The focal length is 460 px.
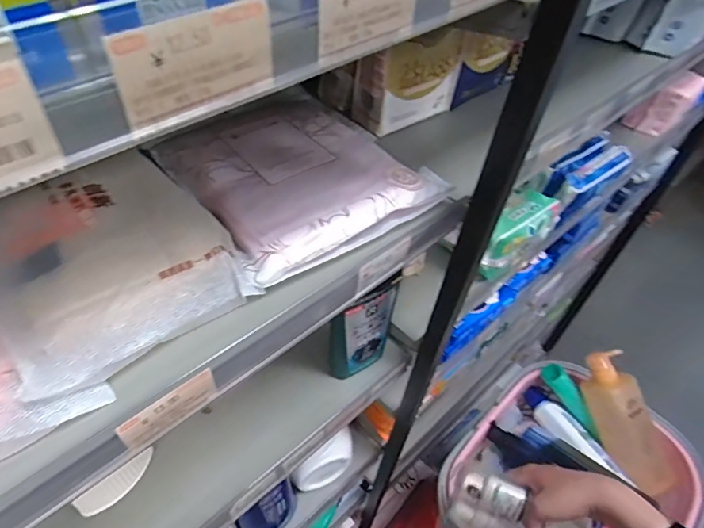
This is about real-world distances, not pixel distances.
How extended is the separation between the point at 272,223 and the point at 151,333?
114 mm

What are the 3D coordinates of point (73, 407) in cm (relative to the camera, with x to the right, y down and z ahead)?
(-14.5, 7.5, 22.6)

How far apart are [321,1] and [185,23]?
54 mm

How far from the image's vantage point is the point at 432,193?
0.367 metres

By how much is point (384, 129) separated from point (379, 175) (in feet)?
0.323

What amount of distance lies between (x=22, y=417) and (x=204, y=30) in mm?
204

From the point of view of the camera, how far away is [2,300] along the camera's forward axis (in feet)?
0.765

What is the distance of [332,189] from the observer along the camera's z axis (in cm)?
35.0

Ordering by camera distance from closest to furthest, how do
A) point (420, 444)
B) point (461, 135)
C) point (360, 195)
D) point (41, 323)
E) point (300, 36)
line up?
point (300, 36), point (41, 323), point (360, 195), point (461, 135), point (420, 444)

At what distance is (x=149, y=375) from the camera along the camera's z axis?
0.870 feet

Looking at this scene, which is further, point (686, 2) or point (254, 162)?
point (686, 2)

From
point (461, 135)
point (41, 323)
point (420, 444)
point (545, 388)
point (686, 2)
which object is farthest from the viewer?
point (420, 444)

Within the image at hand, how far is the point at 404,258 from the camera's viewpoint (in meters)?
0.353

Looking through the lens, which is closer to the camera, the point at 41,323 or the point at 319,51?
the point at 319,51

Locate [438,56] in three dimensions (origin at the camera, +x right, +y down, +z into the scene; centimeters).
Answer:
(7.9, -19.2, 43.1)

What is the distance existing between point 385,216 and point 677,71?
55.1 centimetres

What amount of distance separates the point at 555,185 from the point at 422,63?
27.7 cm

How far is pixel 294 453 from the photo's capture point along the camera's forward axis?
44.7 centimetres

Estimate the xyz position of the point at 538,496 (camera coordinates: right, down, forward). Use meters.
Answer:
(0.205, 0.259, 0.528)

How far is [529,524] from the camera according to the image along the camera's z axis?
21.40 inches

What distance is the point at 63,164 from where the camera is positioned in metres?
0.127

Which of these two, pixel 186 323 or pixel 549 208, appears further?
pixel 549 208

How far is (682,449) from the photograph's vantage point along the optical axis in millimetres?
767
